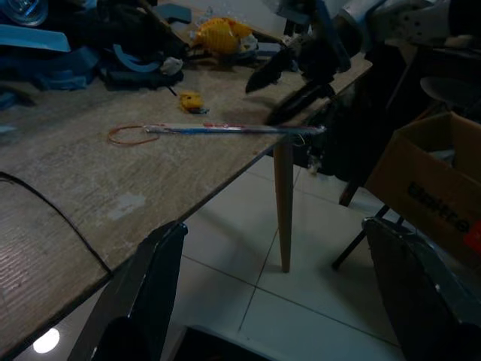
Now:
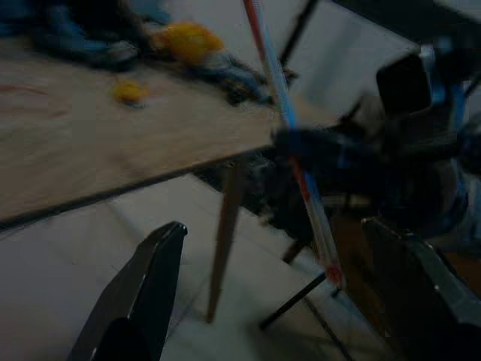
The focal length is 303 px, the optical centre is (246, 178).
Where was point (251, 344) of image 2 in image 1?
[328, 284]
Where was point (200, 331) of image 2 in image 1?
[281, 281]
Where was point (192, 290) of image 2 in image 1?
[264, 248]
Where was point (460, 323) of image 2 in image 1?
on the gripper
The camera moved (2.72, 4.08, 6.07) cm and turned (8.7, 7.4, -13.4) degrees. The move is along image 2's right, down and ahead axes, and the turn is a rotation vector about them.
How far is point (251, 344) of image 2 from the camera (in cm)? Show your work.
Same point in image 1: (328, 284)
Lens distortion: small
With the camera's turn undone = (328, 284) rotated by (-8.7, -7.4, 13.4) degrees = (258, 348)
Shift in x = 258 - 251 = 7 px, too small to triangulate
Estimated depth ≈ 93.7 cm
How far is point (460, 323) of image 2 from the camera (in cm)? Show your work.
Same point in image 1: it moves with the camera, so can't triangulate
Estimated depth ≈ 6.2 cm
